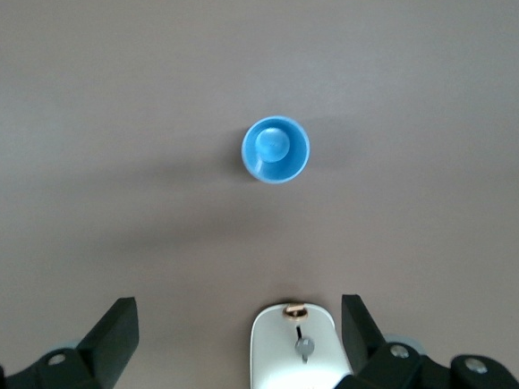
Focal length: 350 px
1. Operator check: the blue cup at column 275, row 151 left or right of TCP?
right
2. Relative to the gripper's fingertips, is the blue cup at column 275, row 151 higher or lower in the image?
higher
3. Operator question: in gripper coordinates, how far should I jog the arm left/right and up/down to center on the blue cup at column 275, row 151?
0.034 metres right; 0.053 metres up
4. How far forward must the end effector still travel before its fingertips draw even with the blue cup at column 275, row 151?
0.381 metres
